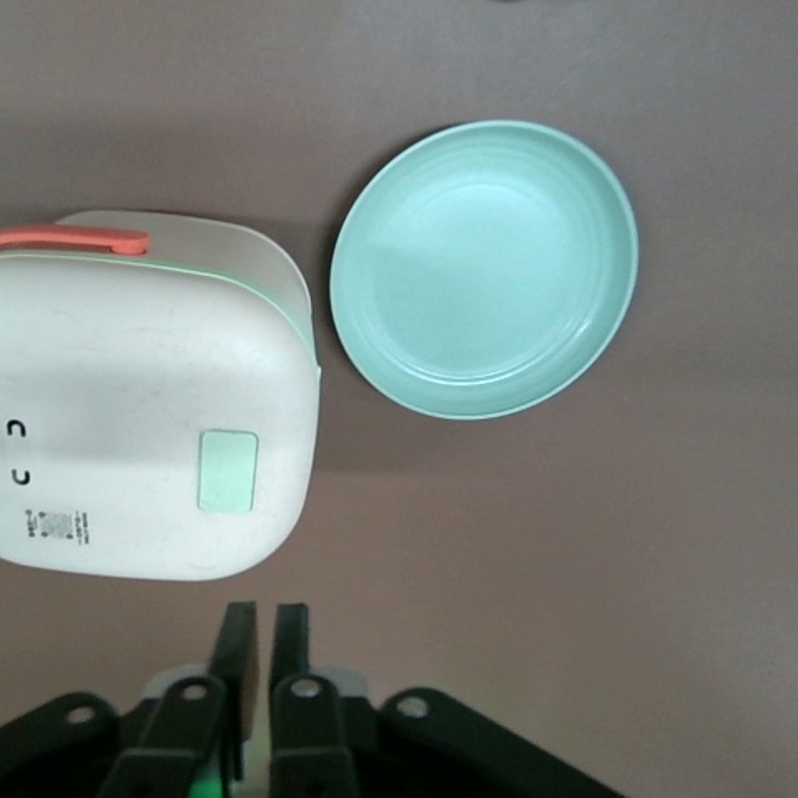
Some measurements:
gripper opening for the pale green square button ... 2.5 cm
the pale green square button depth value ... 28.7 cm
